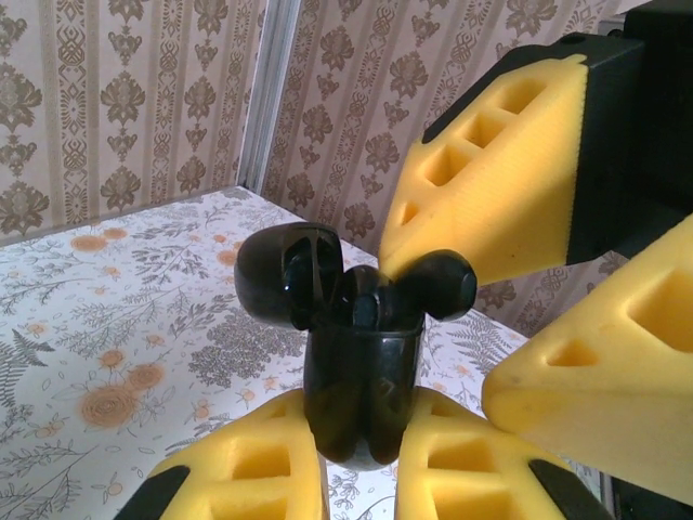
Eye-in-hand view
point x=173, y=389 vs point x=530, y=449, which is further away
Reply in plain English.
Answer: That's point x=173, y=389.
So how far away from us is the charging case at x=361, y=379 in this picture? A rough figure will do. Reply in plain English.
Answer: It's 68 mm away.
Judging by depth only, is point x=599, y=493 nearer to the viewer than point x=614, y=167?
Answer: no
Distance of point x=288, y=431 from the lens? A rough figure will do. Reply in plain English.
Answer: Point x=288, y=431 sits about 71 mm away.
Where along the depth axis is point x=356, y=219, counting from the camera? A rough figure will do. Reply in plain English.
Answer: Depth: 818 mm.
